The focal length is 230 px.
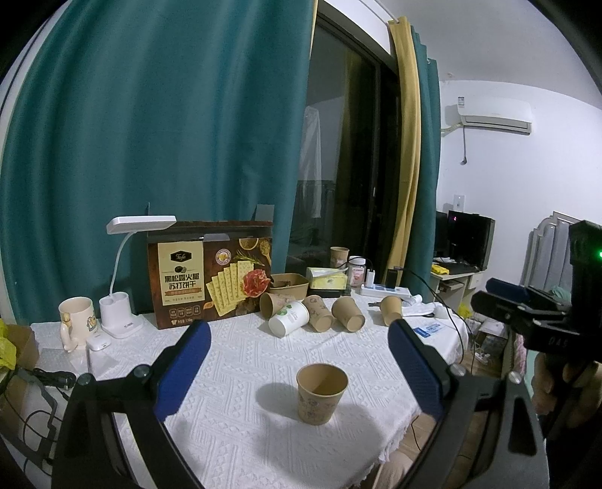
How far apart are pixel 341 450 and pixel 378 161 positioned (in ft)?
4.76

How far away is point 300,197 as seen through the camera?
168.0cm

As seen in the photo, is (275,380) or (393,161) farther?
(393,161)

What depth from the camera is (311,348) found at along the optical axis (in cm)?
50.2

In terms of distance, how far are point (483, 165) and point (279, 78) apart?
219.1cm

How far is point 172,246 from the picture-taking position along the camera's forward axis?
1.537ft

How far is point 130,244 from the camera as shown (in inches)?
19.65

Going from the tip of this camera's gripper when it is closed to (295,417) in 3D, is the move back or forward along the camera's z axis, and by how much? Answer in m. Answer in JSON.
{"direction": "forward", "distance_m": 0.171}

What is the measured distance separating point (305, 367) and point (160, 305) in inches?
14.87

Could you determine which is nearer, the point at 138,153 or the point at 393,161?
the point at 138,153

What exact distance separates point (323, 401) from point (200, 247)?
419 mm

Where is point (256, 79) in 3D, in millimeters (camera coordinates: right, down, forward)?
(-132, -551, 562)

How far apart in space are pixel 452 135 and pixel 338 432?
2.70 m

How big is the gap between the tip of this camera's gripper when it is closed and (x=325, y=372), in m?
0.24

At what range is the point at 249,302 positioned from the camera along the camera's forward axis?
0.63 m

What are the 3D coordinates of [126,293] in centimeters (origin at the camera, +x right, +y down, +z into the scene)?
(-44.3, 9.8, 47.1)

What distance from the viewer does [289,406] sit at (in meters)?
0.33

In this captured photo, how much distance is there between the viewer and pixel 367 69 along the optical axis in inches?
47.78

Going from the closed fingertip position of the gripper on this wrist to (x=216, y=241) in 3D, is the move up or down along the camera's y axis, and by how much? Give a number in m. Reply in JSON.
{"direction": "up", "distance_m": 0.069}

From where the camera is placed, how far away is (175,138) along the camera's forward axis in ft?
1.59

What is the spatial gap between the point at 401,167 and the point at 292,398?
1244 millimetres

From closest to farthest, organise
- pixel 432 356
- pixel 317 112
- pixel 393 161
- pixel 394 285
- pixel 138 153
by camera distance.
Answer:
pixel 432 356
pixel 138 153
pixel 394 285
pixel 393 161
pixel 317 112

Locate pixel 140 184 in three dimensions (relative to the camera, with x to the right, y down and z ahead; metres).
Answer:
(-0.399, -0.180, 0.465)

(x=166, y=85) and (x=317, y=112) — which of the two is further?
(x=317, y=112)

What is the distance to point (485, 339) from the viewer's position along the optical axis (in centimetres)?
162.5

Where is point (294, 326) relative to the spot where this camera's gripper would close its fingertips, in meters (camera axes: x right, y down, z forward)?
(-0.008, 0.136, 0.412)

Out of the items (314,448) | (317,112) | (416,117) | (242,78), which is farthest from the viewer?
(317,112)
